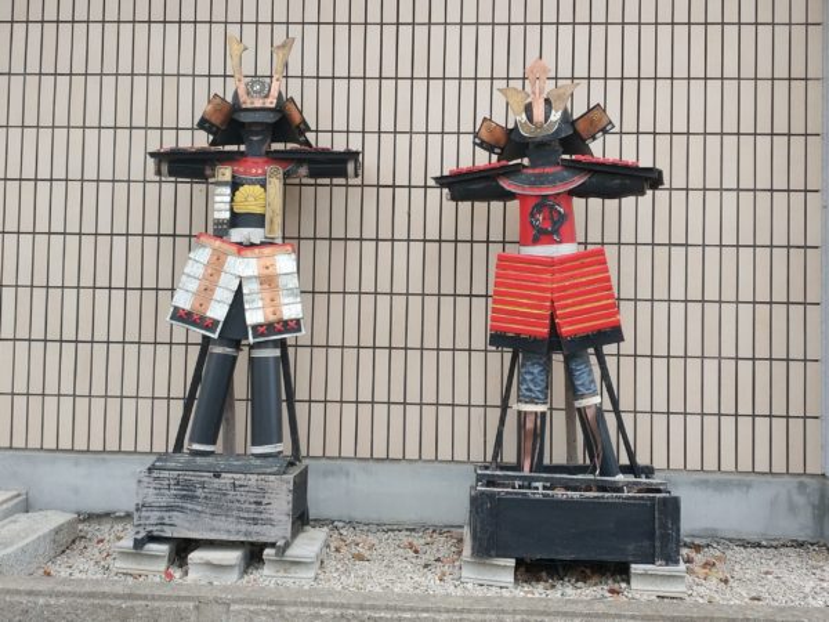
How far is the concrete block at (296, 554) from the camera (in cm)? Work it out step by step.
Edges: (263, 553), (323, 553)
True size ≈ 22.9 cm
Size in pixels = 323 - 263 = 60 px
Focal length ≈ 770 px
Depth = focal length × true size / size in pixels = 770 × 22.9 / 60 = 293.9 cm
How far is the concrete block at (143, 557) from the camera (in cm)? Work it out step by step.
Edges: (113, 550), (174, 557)
True size ≈ 22.9 cm
Size in pixels = √((174 - 113)² + (557 - 550)²) = 61 px
Depth = focal length × true size / size in pixels = 770 × 22.9 / 61 = 289.1 cm
